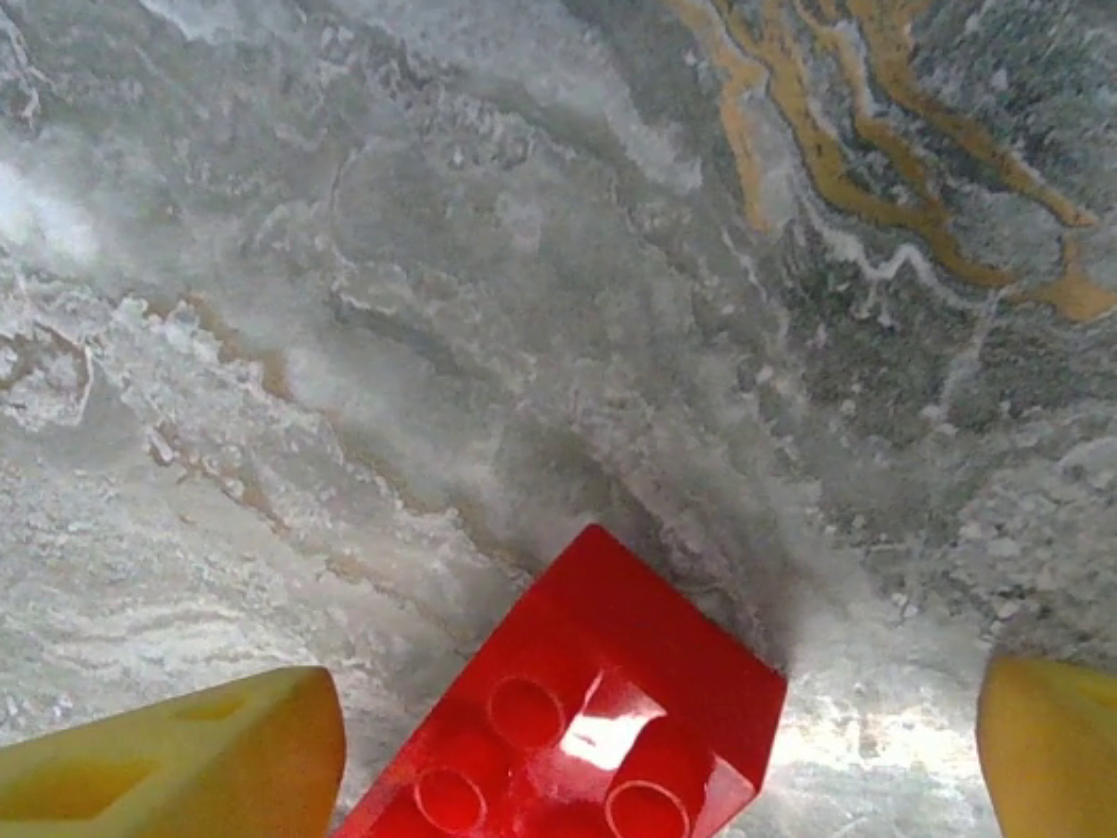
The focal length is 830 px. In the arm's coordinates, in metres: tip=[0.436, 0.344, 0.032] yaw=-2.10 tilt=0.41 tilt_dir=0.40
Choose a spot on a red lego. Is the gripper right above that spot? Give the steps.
Red lego: at (560, 739)
Where the gripper would land: (663, 704)
Gap right in the image ~ -0.011 m
Gap up in the image ~ -0.003 m
Image right, in the arm's axes = (cos(yaw), sin(yaw)) = (cos(-2.10), sin(-2.10)) = (-0.505, -0.863)
Image up, in the arm's axes = (-sin(yaw), cos(yaw)) = (0.863, -0.505)
Move = gap right * image right + gap up * image up = -0.011 * (-0.505, -0.863) + (-0.003) * (0.863, -0.505) = (0.003, 0.011) m
Target = tip + move = (0.436, 0.344) + (0.003, 0.011) = (0.439, 0.355) m
Distance to move = sqrt(0.003**2 + 0.011**2) = 0.011 m
Lined up (within 0.02 m)? 0.011 < 0.02, so yes
